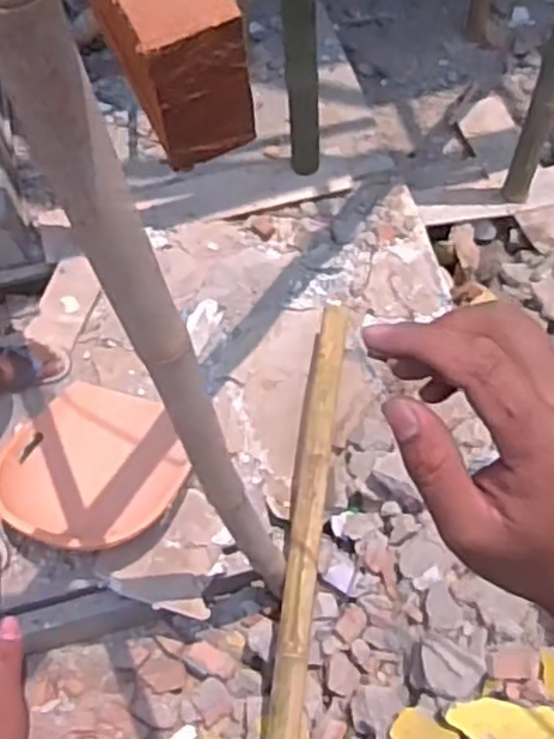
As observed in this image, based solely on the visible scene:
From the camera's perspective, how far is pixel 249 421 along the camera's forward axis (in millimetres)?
1759

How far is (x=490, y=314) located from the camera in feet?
1.000

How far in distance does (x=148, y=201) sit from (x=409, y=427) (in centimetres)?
187.2

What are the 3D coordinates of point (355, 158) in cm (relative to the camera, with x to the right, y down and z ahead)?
(20.8, -55.2, 210.0)

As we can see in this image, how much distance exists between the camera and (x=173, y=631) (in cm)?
171.2

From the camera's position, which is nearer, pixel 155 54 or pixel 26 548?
pixel 155 54

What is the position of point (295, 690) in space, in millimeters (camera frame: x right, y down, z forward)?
(35, 592, 1412)

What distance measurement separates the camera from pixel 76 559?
5.354 ft

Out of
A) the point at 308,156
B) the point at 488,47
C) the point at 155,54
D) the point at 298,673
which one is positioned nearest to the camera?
the point at 155,54

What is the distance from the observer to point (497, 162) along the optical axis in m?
2.235

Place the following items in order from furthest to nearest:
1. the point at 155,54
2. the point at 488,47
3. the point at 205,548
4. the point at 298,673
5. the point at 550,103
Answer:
the point at 488,47
the point at 550,103
the point at 205,548
the point at 298,673
the point at 155,54

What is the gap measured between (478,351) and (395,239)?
175.1cm

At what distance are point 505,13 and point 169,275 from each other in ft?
4.967

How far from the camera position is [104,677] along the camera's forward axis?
1.721 meters

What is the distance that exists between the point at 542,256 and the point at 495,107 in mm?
622

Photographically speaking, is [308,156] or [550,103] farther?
[308,156]

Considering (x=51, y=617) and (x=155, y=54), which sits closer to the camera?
(x=155, y=54)

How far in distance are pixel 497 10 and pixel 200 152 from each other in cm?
259.1

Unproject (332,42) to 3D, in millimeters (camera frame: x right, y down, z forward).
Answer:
(163, -932, 2317)

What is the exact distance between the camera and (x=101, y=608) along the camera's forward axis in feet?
5.501

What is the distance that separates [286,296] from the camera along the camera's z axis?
1913mm

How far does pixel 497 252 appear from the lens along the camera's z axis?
6.908 feet

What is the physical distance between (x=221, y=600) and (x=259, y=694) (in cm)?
23.9
